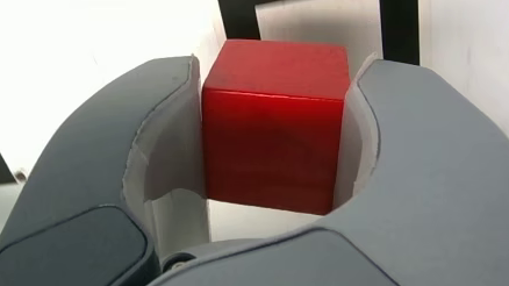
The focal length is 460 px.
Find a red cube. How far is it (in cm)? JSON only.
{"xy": [273, 95], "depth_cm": 11.4}
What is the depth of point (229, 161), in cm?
12.3
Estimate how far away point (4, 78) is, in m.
0.280
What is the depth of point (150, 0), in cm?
24.3
